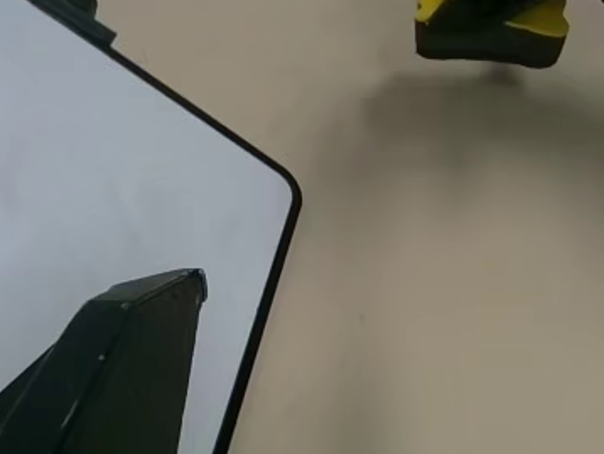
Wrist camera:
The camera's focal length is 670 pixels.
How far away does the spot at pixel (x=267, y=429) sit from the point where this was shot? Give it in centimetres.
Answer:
20.7
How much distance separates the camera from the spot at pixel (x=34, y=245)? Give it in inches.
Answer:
7.7
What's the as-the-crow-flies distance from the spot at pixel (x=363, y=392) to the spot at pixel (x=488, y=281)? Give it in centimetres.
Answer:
6.4
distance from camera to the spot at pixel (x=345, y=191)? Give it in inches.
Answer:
10.9
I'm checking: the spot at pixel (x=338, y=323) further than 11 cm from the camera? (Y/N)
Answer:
Y
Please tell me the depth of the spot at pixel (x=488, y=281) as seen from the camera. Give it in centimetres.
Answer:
23.8
